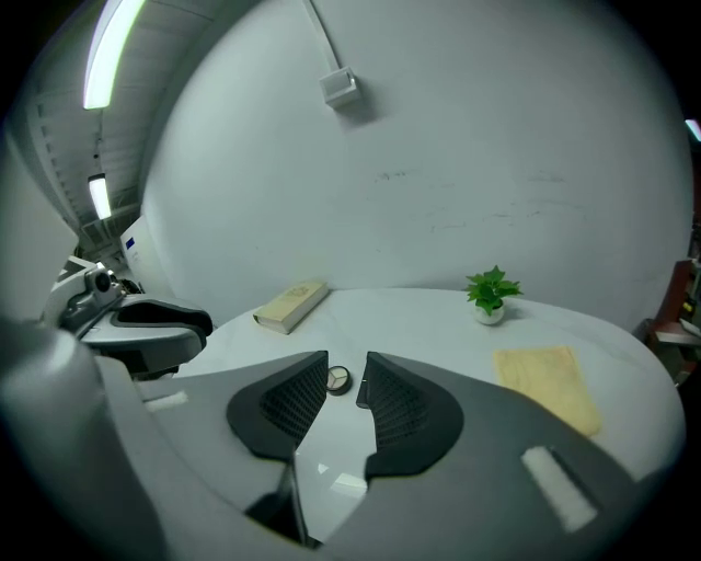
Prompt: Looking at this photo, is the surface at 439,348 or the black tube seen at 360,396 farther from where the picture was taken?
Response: surface at 439,348

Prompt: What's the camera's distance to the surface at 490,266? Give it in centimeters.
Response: 37.5

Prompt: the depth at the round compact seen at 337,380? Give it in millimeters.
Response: 245

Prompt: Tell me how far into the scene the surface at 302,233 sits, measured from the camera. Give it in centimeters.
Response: 53.9

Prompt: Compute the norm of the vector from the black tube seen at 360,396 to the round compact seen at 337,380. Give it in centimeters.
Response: 5.2

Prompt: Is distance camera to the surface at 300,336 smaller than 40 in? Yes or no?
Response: yes

